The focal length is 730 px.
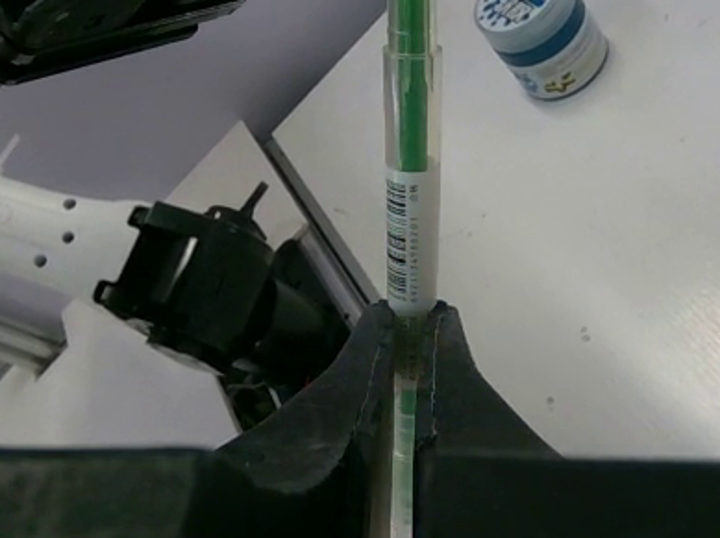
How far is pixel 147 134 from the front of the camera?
695 mm

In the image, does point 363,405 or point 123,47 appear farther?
point 123,47

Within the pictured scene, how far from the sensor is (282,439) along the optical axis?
84 mm

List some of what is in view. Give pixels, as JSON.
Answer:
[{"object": "thin clear plastic pen", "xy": [406, 145]}]

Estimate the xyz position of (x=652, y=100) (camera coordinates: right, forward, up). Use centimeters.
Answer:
(17.8, 42.1, 10.3)

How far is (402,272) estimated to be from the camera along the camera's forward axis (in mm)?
130

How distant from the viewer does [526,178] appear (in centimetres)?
46.0

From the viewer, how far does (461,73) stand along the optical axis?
0.548 meters

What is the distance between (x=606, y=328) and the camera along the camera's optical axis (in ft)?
1.243

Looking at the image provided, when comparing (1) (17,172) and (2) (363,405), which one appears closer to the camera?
(2) (363,405)

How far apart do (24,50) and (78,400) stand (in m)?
0.600

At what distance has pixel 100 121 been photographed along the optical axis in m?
0.673

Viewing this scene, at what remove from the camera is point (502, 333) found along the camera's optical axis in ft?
1.383

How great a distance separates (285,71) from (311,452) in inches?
26.11

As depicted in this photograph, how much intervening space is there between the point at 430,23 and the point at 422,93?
0.037 feet

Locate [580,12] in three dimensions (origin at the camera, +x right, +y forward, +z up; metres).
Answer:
(0.137, 0.432, 0.160)

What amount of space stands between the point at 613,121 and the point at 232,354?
268 millimetres

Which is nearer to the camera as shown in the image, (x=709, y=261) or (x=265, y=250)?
(x=709, y=261)
